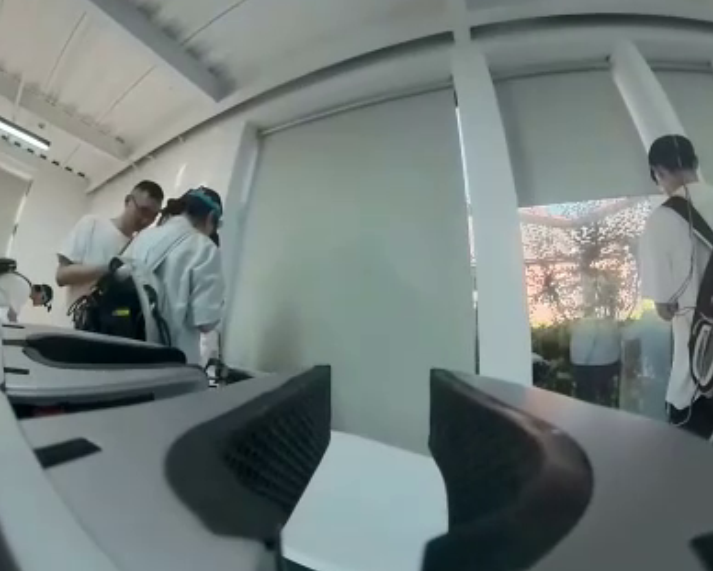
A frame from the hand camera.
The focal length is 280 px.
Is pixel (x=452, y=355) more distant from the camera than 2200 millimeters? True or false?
False.
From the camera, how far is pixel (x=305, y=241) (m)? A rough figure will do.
Close to 1.57 meters.
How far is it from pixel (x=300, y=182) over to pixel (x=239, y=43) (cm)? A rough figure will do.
Roughly 103 centimeters.
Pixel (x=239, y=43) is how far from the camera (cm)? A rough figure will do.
It's about 131 centimeters away.
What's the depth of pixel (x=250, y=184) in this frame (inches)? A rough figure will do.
I'd estimate 72 inches.
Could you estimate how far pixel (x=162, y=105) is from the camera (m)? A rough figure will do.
Around 1.78 meters.
